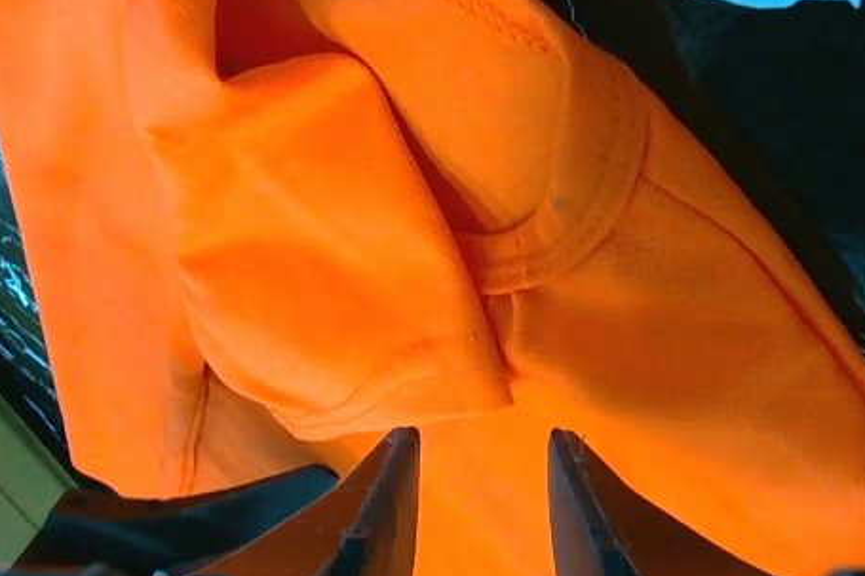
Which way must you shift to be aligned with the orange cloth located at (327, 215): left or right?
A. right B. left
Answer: B
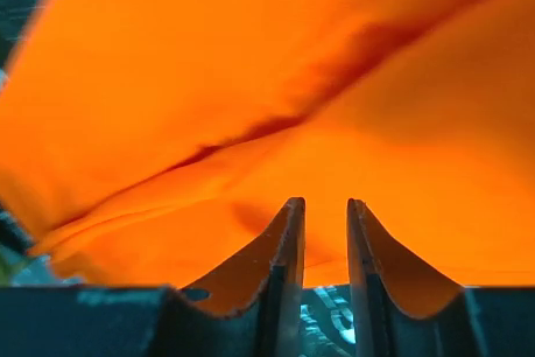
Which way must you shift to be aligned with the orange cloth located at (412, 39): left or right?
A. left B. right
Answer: B
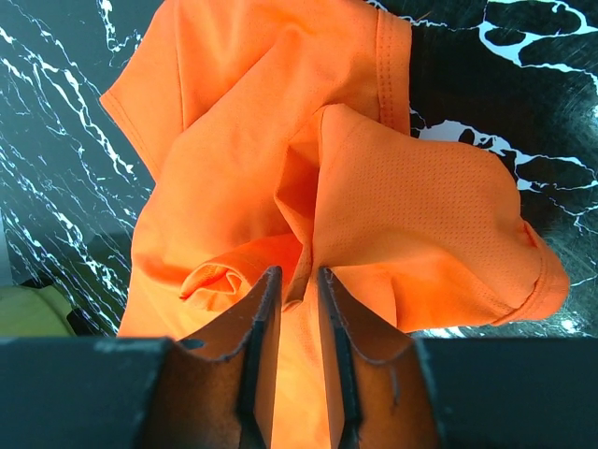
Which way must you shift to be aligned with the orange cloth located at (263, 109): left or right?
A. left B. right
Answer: A
